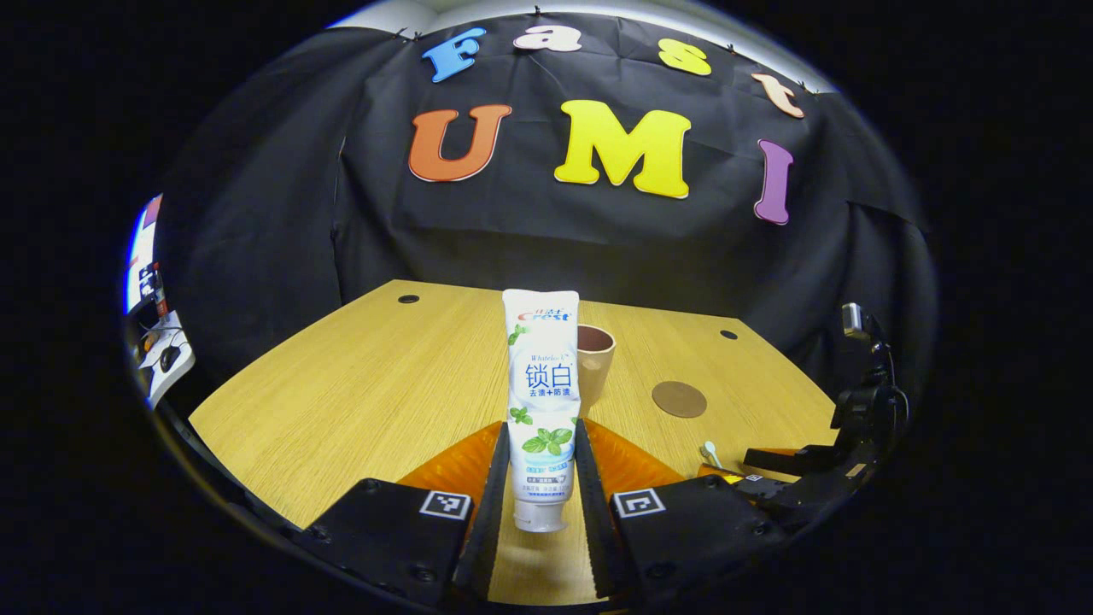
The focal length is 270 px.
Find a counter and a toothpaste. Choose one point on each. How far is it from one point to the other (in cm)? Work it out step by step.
Counter: pixel (376, 383), depth: about 31.0 cm
Toothpaste: pixel (541, 401), depth: about 12.7 cm
Gap in the image plane: about 23.5 cm
Depth gap = 31.0 - 12.7 = 18.3 cm
Total distance = sqrt(gap in the image plane^2 + depth gap^2) = sqrt(23.5^2 + 18.3^2) = 29.8 cm
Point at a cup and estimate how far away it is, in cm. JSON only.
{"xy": [593, 362], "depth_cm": 29.9}
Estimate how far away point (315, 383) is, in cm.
27.4
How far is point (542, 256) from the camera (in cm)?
65.2
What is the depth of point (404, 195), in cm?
60.6
